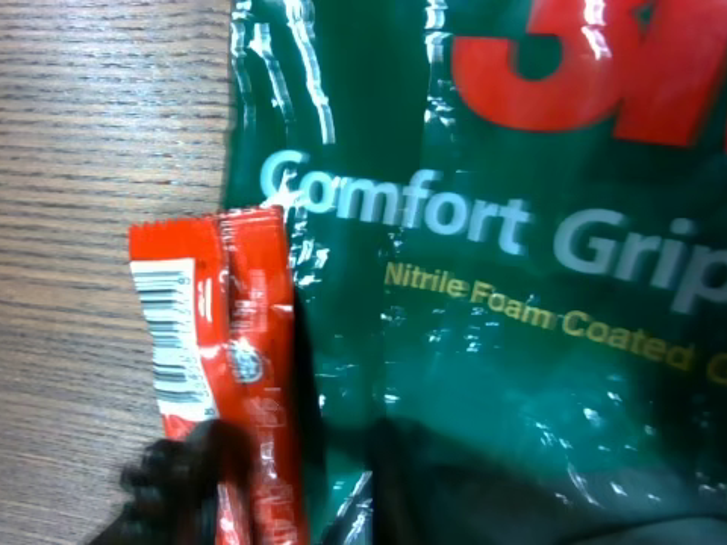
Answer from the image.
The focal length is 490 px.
Is the packet at x=209, y=265 located at the right of the gripper, in this picture? Yes or no? -> no
Which way, up or down in its own camera frame, should the end effector shift to point directly at the packet at x=209, y=265? -> up
